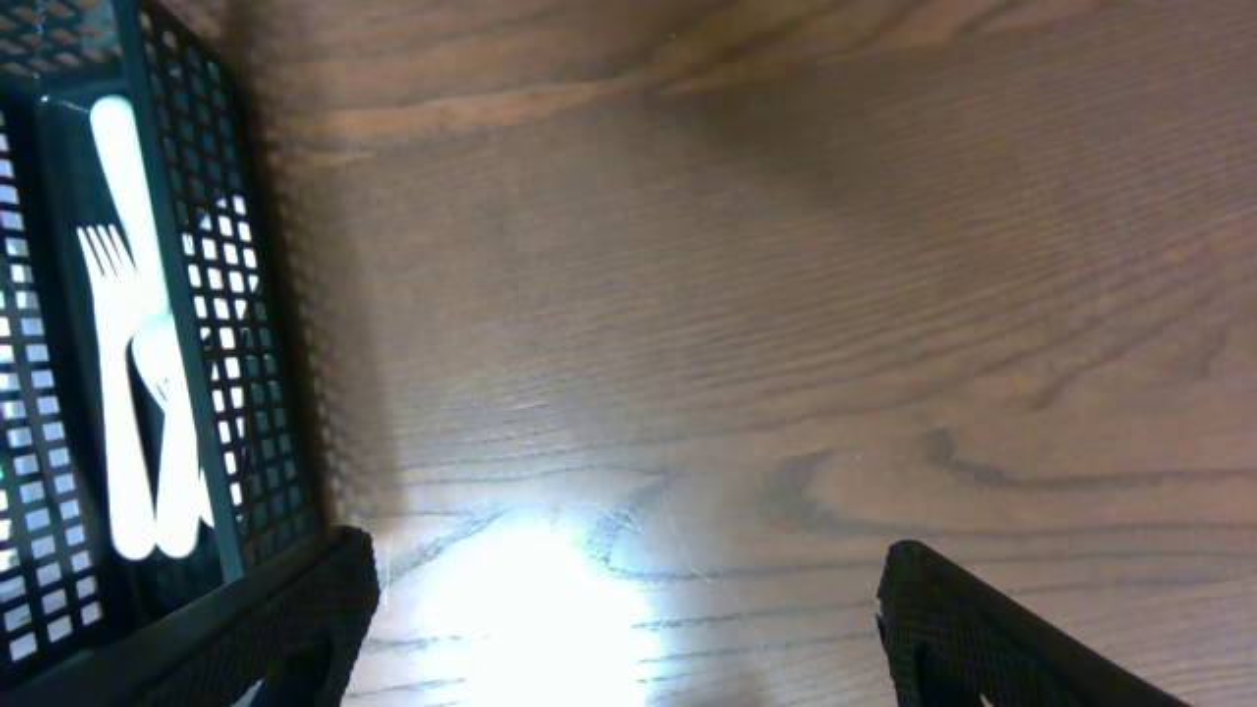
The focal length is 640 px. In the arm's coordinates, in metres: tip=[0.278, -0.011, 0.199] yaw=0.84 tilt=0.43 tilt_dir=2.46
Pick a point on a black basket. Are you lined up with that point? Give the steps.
Black basket: at (89, 50)
Where the gripper would land: (634, 425)
Offset right in the picture ≈ -0.248 m
Offset up in the picture ≈ 0.171 m
Picture right, in the arm's axes = (cos(yaw), sin(yaw)) = (cos(0.84), sin(0.84)) = (0.667, 0.745)
Picture up, in the arm's axes = (-sin(yaw), cos(yaw)) = (-0.745, 0.667)
Move = offset right × picture right + offset up × picture up = -0.248 × (0.667, 0.745) + 0.171 × (-0.745, 0.667) = (-0.293, -0.071) m
New position = tip + move = (0.278, -0.011) + (-0.293, -0.071) = (-0.015, -0.082) m
Distance to move = √((-0.293)² + (-0.071)²) = 0.301 m
Lined up (within 0.02 m)? 0.301 ≥ 0.02, so no
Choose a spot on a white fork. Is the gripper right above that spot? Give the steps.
White fork: at (110, 268)
Where the gripper would land: (634, 425)
Offset right in the picture ≈ -0.247 m
Offset up in the picture ≈ 0.073 m
Picture right, in the arm's axes = (cos(yaw), sin(yaw)) = (cos(0.84), sin(0.84)) = (0.667, 0.745)
Picture up, in the arm's axes = (-sin(yaw), cos(yaw)) = (-0.745, 0.667)
Move = offset right × picture right + offset up × picture up = -0.247 × (0.667, 0.745) + 0.073 × (-0.745, 0.667) = (-0.219, -0.135) m
New position = tip + move = (0.278, -0.011) + (-0.219, -0.135) = (0.059, -0.146) m
Distance to move = √((-0.219)² + (-0.135)²) = 0.257 m
Lined up (within 0.02 m)? 0.257 ≥ 0.02, so no
